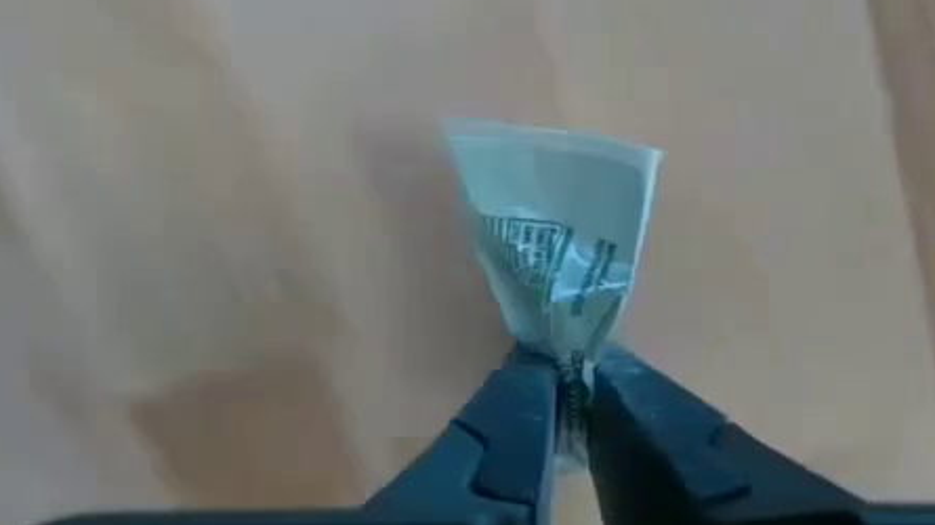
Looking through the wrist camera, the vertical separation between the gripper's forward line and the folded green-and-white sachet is 2.0 centimetres up.
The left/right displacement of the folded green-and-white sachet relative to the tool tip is 0.4 centimetres to the left.
